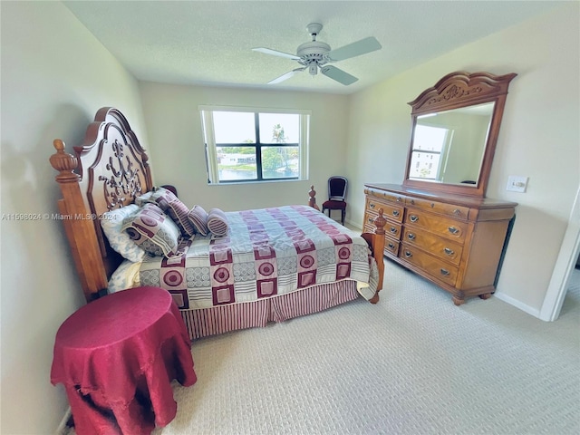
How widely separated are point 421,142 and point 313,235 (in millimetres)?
2002

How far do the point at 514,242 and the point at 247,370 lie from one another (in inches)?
97.6

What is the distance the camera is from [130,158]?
2.28 metres

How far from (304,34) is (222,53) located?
3.04 ft

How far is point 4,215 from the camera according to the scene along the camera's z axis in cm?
103

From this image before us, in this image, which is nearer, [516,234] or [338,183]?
[516,234]

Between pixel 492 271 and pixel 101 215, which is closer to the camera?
pixel 101 215

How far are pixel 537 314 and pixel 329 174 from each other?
3.42 m

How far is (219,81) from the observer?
3.37 meters

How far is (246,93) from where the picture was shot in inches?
149

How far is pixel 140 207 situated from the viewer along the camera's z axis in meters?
2.09

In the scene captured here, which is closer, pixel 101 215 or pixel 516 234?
pixel 101 215

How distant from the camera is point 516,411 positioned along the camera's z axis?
1270 mm

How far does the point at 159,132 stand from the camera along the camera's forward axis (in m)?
3.60

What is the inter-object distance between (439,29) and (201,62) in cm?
240

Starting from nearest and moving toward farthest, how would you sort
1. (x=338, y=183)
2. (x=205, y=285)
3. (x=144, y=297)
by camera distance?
(x=144, y=297) → (x=205, y=285) → (x=338, y=183)

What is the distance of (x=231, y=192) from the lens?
4137mm

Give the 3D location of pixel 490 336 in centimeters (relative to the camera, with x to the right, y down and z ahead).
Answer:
(154, 91, 179)

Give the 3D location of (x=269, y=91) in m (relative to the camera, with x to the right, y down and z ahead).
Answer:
(-0.34, -2.09, 3.89)

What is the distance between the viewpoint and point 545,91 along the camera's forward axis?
1.84 m

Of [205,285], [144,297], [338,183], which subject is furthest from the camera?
[338,183]

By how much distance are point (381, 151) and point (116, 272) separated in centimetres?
364

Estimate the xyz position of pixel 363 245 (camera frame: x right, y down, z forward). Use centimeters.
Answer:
(64, 24, 203)
